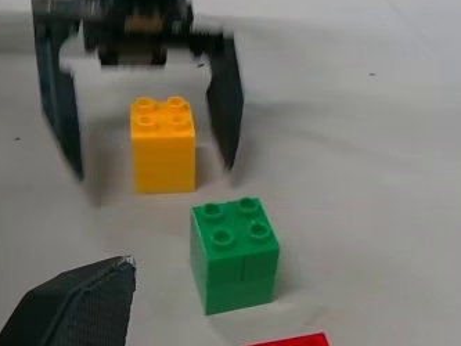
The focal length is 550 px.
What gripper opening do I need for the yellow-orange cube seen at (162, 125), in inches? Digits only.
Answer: 1.1
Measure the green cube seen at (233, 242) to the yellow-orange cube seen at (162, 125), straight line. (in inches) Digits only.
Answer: 3.1
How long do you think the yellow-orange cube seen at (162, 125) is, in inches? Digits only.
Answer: 1.7
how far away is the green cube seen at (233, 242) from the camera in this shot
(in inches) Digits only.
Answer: 8.5
